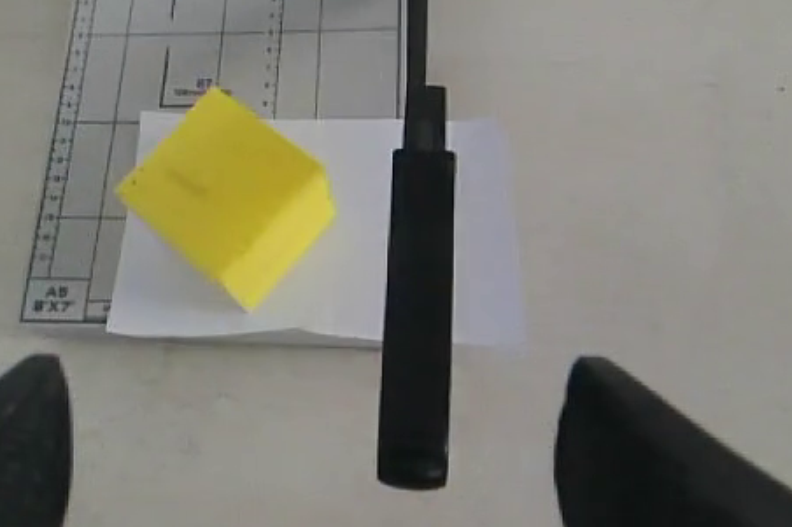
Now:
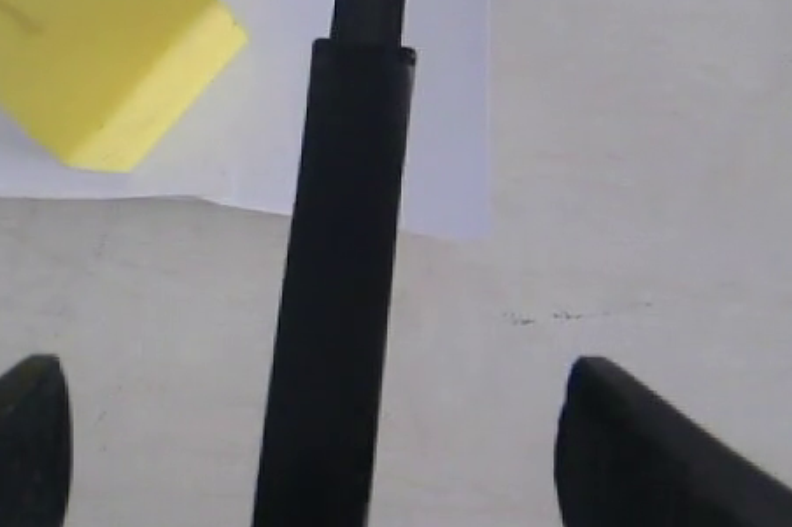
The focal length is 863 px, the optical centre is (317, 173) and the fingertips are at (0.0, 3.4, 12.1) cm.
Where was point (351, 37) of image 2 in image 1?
[417, 148]
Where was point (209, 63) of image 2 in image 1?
[311, 225]
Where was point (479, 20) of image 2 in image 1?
[504, 192]
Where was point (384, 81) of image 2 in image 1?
[440, 170]
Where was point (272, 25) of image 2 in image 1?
[353, 202]
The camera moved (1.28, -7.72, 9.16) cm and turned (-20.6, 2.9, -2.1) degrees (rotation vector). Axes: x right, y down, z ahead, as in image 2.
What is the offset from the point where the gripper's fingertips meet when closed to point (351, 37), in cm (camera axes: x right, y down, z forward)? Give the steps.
Same point in image 1: (417, 148)
Lens distortion: small
With the camera's turn undone = (417, 148) rotated by (20.6, -2.9, 2.1) degrees = (386, -176)
Disparity in y = -176 - 37 = -213 px
Pixels from centre = -176 - 173 = -349 px
Depth = (focal length × move down - pixels from centre × move ahead) / disparity = (863 × (-7.72) - (-349) × 9.16) / (-213) = (-6662.36 - (-3196.84)) / (-213) = -3465.52 / (-213) = 16.3 cm
Right of the camera = (x - centre x) × depth / focal length = (351 - 317) × 16.3 / 863 = 0.6 cm
Down from the camera = (y - centre y) × depth / focal length = (37 - 173) × 16.3 / 863 = -2.6 cm
Offset = (right, down, depth) - fingertips = (0.6, -2.6, 16.3) - (0.0, 3.4, 12.1) = (0.6, -6.0, 4.2) cm
Between the fingers? no
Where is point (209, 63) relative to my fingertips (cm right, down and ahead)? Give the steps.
Same point in image 1: (311, 225)
Lens distortion: small
With the camera's turn undone = (311, 225) rotated by (20.6, -2.9, 2.1) degrees = (269, -95)
Disparity in y = -95 - 63 = -158 px
Pixels from centre = -95 - 173 = -268 px
Depth = (focal length × move down - pixels from centre × move ahead) / disparity = (863 × (-7.72) - (-268) × 9.16) / (-158) = (-6662.36 - (-2454.88)) / (-158) = -4207.48 / (-158) = 26.6 cm
Right of the camera = (x - centre x) × depth / focal length = (209 - 317) × 26.6 / 863 = -3.3 cm
Down from the camera = (y - centre y) × depth / focal length = (63 - 173) × 26.6 / 863 = -3.4 cm
Offset = (right, down, depth) - fingertips = (-3.3, -3.4, 26.6) - (0.0, 3.4, 12.1) = (-3.3, -6.8, 14.5) cm
Between the fingers? no
